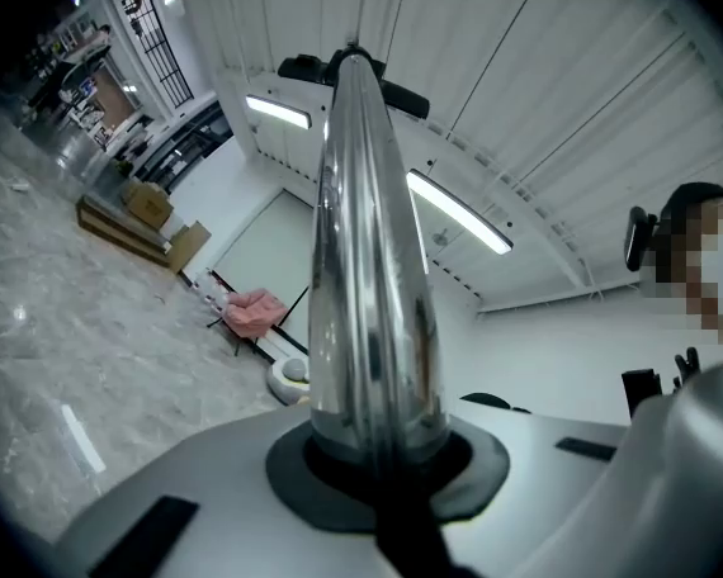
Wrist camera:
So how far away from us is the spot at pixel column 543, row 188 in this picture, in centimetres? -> 107.5 centimetres or so.
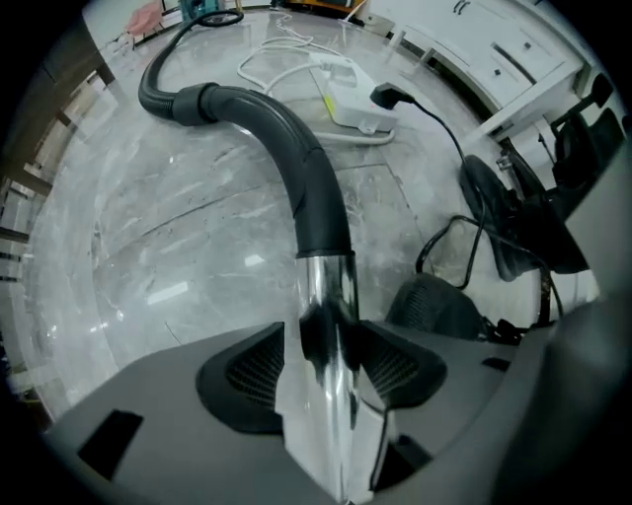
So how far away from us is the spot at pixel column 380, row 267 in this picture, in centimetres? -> 12.9 centimetres or so.
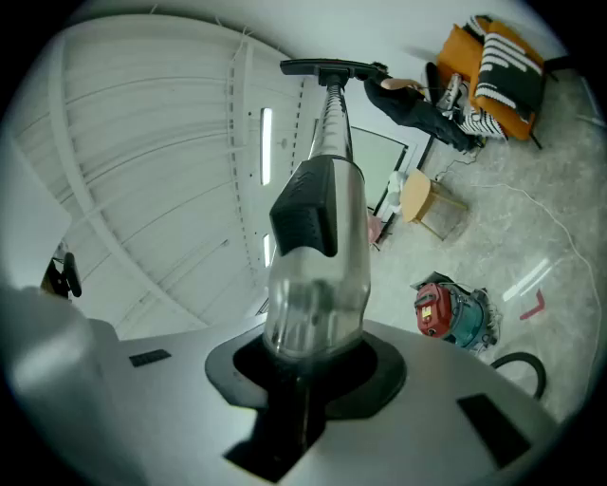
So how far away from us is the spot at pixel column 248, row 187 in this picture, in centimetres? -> 216.1 centimetres or so.
